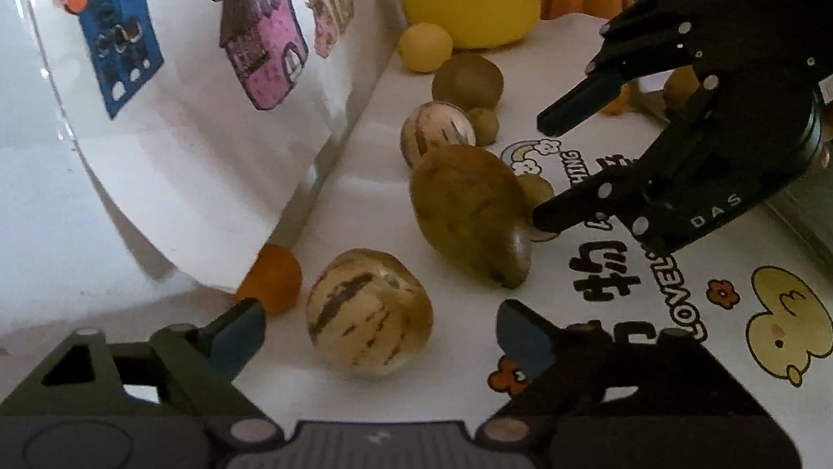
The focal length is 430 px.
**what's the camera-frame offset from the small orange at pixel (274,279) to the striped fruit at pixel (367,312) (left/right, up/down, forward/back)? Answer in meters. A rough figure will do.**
0.04 metres to the right; 0.00 metres down; 0.05 metres back

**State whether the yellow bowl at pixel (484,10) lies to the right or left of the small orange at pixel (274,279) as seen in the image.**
right

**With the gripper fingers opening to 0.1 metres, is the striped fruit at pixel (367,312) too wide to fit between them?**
no

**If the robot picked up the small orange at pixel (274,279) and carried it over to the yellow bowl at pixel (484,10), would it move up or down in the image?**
up

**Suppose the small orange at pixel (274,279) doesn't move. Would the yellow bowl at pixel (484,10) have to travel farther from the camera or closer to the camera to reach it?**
closer

